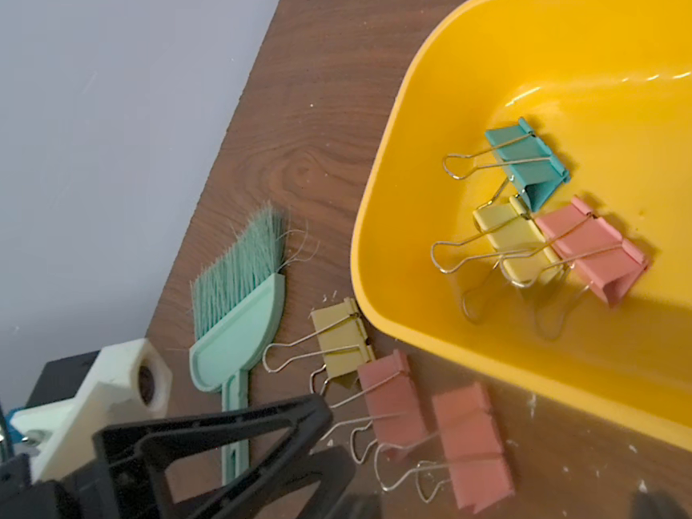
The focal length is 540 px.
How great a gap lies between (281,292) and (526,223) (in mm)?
233

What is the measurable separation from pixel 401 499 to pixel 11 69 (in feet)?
1.694

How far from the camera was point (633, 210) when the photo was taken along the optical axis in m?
0.232

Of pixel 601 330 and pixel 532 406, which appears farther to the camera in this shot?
pixel 532 406

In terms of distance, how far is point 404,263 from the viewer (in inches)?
11.77

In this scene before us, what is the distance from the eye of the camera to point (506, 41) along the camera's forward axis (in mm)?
274

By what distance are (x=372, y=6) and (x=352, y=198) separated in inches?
7.40

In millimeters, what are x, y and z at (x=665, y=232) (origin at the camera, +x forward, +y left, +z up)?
(217, -143, 10)

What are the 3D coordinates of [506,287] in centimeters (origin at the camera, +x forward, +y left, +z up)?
(27.9, -8.7, -1.4)

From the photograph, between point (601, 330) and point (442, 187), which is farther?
point (442, 187)

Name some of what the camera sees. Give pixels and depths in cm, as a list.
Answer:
- yellow clip (342, 339): 35.8 cm
- end pink clip (472, 445): 26.2 cm

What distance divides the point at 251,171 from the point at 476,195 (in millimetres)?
308

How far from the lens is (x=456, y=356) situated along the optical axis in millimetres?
208

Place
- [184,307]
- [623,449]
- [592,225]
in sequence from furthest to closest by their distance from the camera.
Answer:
[184,307] > [592,225] > [623,449]

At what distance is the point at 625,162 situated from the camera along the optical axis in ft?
0.791

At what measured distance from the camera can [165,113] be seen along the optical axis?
0.639 m

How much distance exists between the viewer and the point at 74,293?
24.75 inches

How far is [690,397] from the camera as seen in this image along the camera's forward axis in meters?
0.190
